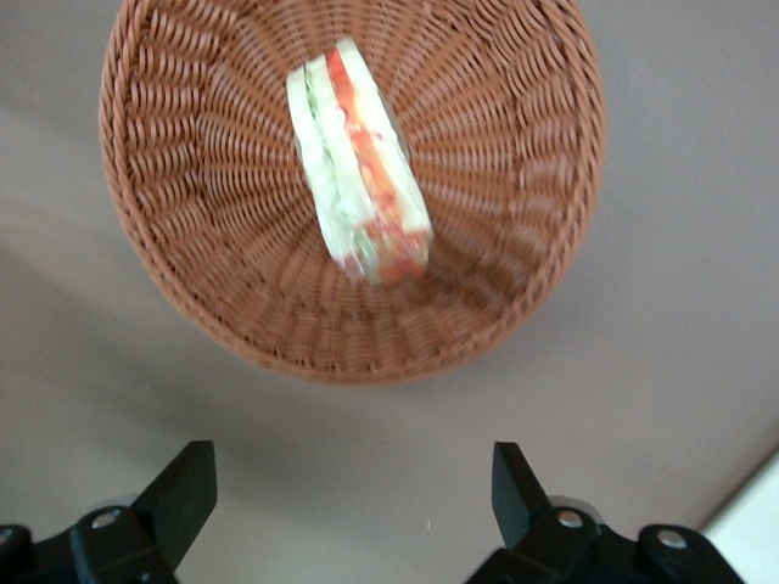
Lining the jaws up with the round reddish-brown basket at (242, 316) requires a translation of 9 cm left and 1 cm up.
Measured at the fingertips, my distance to the sandwich is 13 cm.
In camera coordinates, the round reddish-brown basket has a depth of 32 cm.
